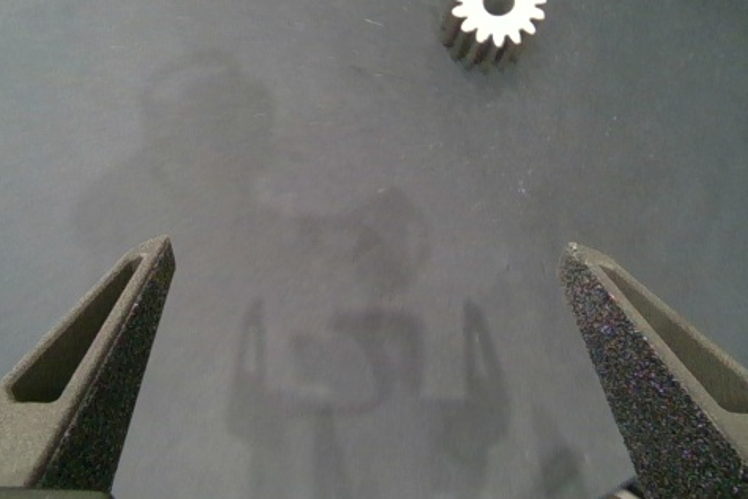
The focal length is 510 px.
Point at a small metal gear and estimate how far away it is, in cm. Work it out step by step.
Location: (498, 11)
Endpoints: (443, 27), (534, 27)
Size in the image = 534 − 443 = 91 px
Physical size ≈ 4.1 cm
Distance = focal length × physical size ÷ size in the image = 510 × 4.1 ÷ 91 = 23.0 cm
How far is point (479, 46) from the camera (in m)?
0.23
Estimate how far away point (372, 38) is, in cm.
25.7
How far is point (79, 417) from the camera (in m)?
0.08
